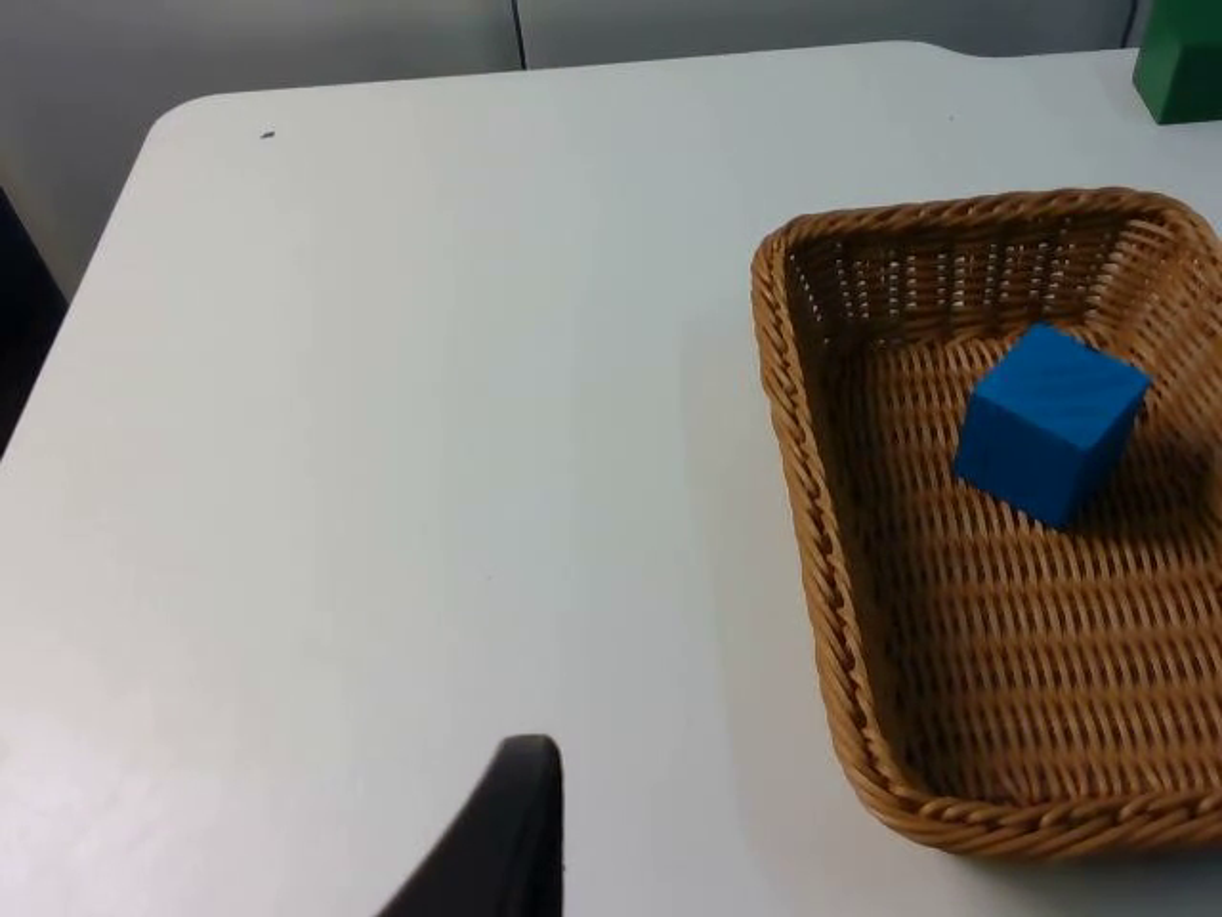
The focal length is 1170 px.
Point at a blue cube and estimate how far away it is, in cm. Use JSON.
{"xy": [1049, 423], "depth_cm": 44.0}
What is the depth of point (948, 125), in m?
0.68
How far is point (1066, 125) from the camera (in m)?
0.67
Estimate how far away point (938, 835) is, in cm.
34.5
